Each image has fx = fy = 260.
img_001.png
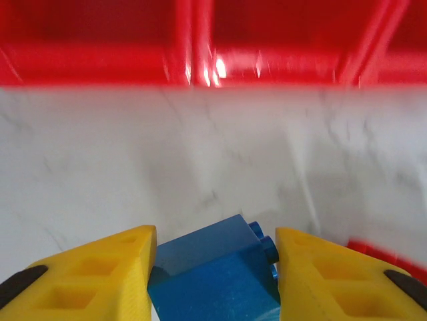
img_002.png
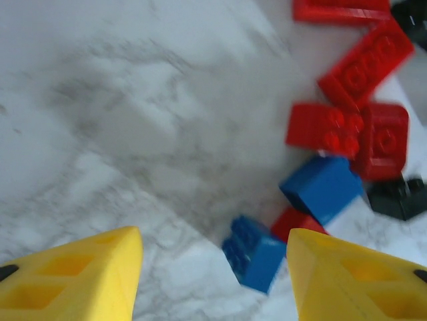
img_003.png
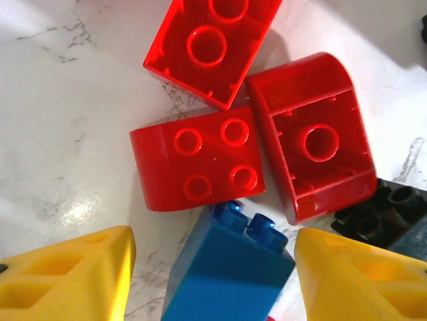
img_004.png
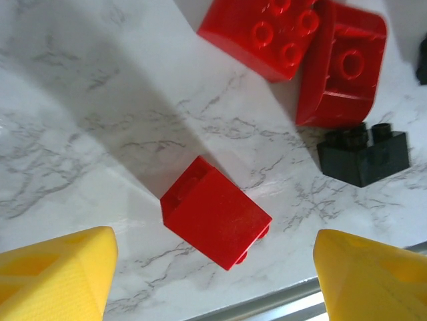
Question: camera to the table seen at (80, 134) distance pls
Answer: 4.8 inches.

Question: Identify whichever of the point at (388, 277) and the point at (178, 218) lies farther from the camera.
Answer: The point at (178, 218).

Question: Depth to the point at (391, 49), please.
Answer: 6.1 inches.

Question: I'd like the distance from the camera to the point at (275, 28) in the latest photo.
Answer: 4.4 inches.

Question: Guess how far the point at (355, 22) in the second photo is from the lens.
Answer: 7.5 inches.

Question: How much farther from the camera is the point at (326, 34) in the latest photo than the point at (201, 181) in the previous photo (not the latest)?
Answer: 1.2 inches.

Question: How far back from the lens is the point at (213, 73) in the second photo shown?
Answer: 7.4 inches.

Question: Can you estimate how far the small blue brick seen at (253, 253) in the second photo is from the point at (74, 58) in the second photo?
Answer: 6.6 inches.

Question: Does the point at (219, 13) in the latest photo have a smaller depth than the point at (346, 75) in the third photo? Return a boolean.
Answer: False

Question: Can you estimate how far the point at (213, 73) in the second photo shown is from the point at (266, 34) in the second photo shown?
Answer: 1.9 inches.

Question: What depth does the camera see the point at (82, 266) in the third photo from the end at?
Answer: 2.8 inches.

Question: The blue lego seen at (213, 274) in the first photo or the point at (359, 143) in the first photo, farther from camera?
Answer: The point at (359, 143) in the first photo.

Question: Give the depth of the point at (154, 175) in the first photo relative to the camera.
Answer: 7.7 inches.

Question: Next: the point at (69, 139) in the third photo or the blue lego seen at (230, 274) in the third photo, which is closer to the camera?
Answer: The blue lego seen at (230, 274) in the third photo.

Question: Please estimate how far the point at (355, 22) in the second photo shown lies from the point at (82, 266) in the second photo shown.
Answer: 8.9 inches.

